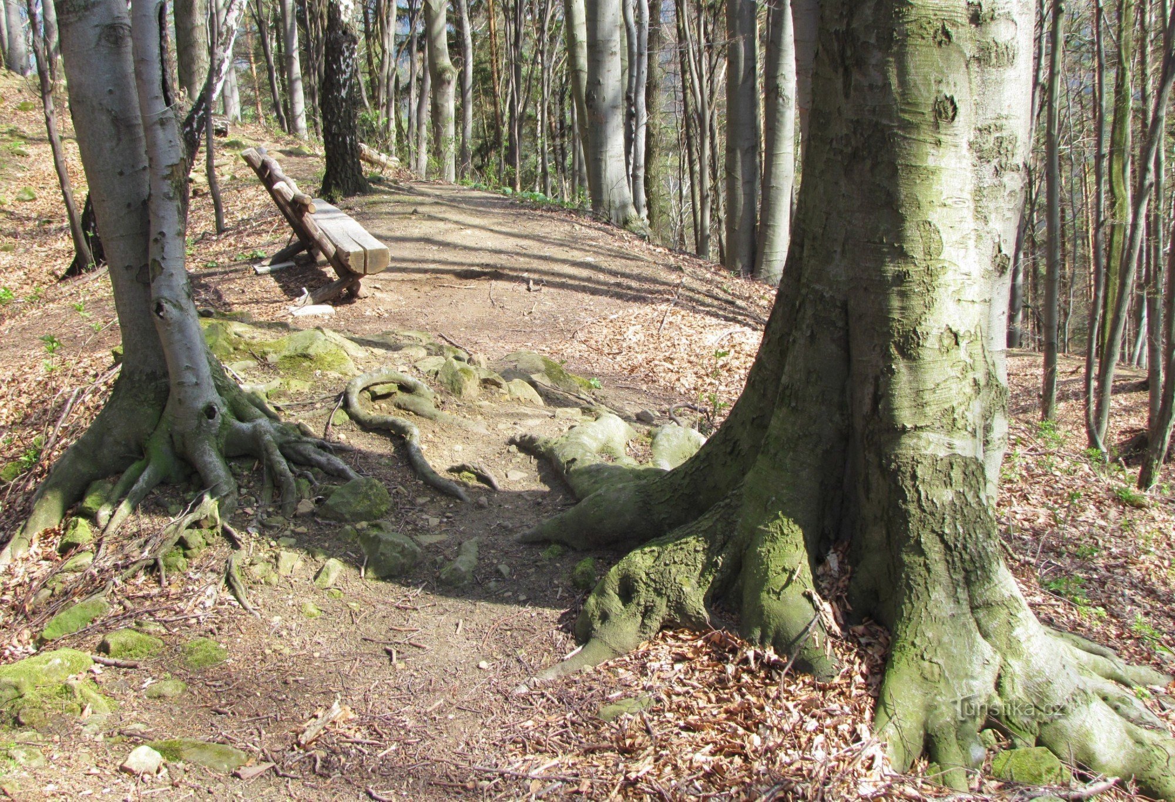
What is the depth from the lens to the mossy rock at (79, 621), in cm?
350.8
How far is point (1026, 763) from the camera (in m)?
2.61
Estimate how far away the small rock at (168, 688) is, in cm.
313.7
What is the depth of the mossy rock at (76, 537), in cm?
404.3
